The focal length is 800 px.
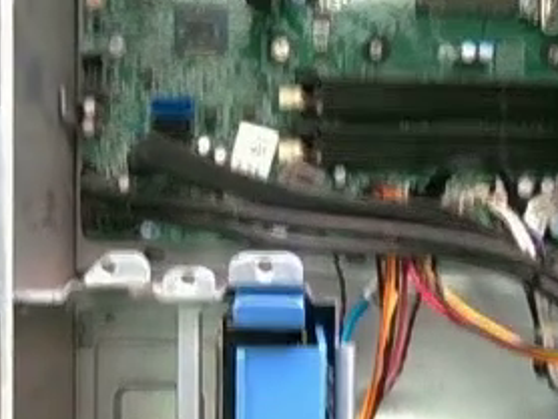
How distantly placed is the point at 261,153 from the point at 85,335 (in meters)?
0.121

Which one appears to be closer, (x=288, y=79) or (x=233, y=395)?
(x=233, y=395)

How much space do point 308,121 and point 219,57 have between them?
1.78 inches

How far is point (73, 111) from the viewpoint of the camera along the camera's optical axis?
324mm

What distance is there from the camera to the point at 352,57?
1.096 ft

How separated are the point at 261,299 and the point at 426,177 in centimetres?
15.8

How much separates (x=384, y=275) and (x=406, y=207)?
2.5cm

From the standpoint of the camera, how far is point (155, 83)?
33.1 centimetres

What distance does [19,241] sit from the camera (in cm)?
25.7

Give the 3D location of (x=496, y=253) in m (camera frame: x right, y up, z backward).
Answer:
(0.074, -0.015, -0.266)

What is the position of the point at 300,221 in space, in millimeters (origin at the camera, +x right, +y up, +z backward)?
(7, -4, -257)

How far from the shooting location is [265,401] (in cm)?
18.2

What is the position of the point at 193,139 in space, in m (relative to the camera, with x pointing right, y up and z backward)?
(-0.034, 0.028, -0.329)

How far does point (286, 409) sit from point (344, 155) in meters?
0.158

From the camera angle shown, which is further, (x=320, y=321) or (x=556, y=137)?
(x=556, y=137)

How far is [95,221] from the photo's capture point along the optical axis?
1.055 feet

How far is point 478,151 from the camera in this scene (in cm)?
32.4

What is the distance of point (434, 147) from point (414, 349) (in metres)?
0.088

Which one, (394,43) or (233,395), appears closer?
(233,395)

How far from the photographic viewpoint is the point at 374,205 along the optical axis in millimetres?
262

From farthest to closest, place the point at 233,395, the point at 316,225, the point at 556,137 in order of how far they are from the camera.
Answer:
the point at 556,137 > the point at 316,225 > the point at 233,395

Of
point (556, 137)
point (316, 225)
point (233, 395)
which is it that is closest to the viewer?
point (233, 395)

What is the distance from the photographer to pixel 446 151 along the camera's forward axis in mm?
324
